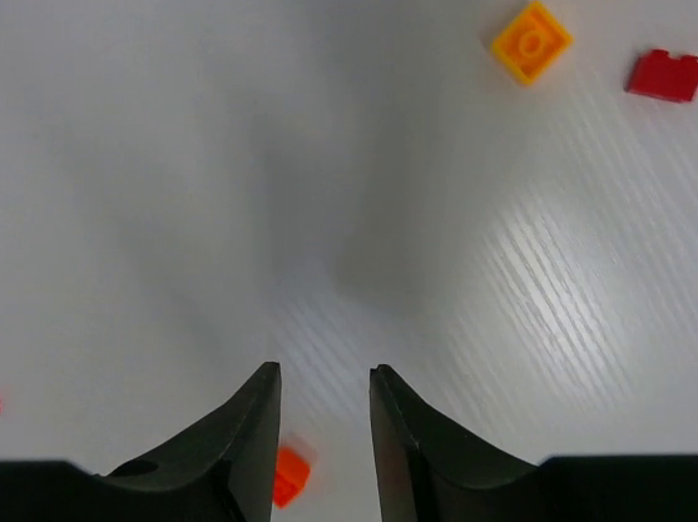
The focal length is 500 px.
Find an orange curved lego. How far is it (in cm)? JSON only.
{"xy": [534, 40], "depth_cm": 14.0}
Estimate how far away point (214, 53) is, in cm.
16.3
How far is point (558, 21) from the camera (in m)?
0.141
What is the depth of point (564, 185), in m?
0.154
